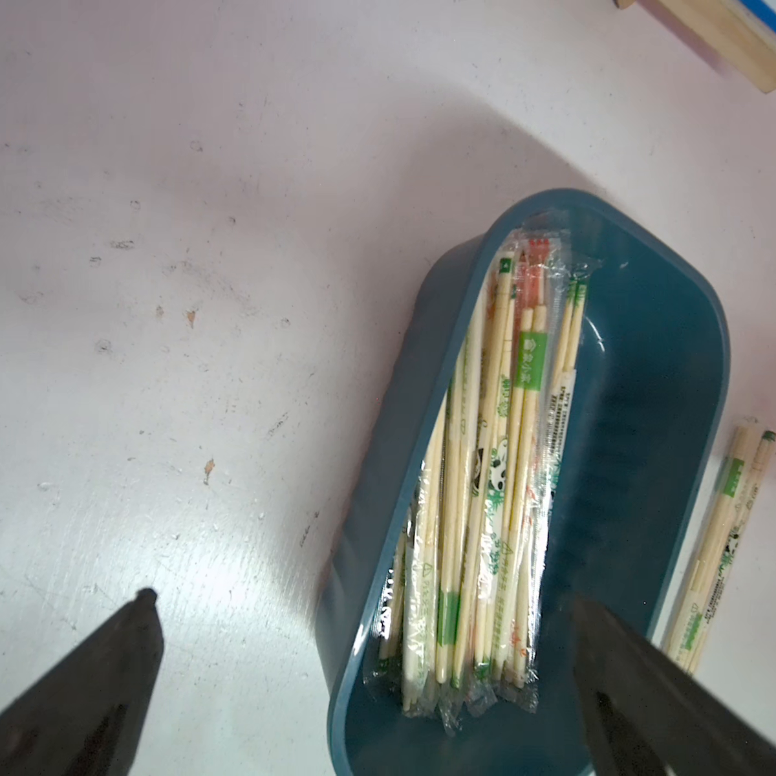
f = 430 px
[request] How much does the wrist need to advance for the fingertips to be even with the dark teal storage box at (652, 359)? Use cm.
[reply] approx. 16 cm
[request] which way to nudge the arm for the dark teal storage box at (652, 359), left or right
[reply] right
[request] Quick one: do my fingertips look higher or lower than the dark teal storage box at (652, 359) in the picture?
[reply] lower
